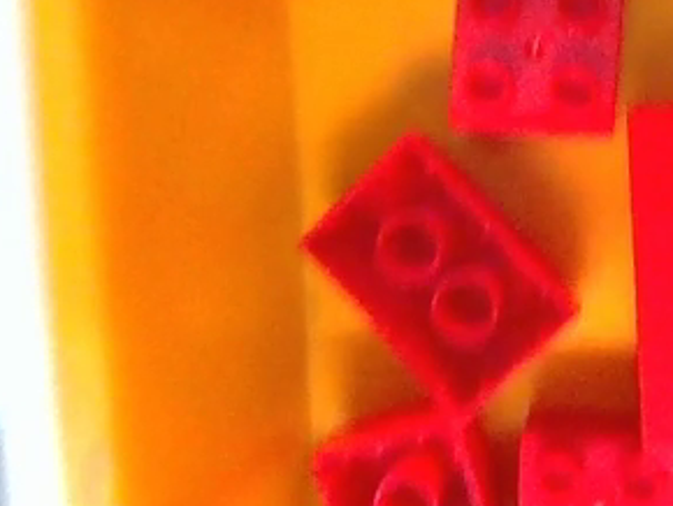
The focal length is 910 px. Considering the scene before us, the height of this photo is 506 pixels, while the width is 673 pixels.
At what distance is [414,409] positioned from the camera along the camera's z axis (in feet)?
0.617

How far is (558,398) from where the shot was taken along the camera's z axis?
0.622ft

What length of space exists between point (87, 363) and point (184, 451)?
0.028 m

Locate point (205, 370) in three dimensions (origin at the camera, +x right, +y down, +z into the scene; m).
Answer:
(-0.022, 0.021, 0.162)

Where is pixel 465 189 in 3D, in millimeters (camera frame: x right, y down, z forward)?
(25, -12, 175)

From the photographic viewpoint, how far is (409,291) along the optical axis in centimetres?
17.7

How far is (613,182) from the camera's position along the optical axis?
18.4cm

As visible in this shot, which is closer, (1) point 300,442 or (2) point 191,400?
(2) point 191,400

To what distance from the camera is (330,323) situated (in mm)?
205

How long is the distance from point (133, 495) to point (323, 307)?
0.243 ft

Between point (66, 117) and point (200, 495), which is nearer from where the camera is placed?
point (66, 117)

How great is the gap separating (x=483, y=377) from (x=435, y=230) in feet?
0.098

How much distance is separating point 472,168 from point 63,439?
0.322ft

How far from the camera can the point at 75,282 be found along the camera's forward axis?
5.36 inches

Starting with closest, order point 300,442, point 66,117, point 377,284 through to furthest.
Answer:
point 66,117, point 377,284, point 300,442

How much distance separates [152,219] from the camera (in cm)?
14.8

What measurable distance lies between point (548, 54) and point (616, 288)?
0.171ft

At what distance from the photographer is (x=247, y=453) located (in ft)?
0.582

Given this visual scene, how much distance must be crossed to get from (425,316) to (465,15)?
5.8cm

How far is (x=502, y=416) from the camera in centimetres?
19.1

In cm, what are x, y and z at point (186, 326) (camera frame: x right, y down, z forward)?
(-2.5, 1.2, 15.8)

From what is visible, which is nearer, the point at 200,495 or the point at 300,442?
the point at 200,495

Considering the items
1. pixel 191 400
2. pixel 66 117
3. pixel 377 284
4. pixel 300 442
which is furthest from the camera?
pixel 300 442
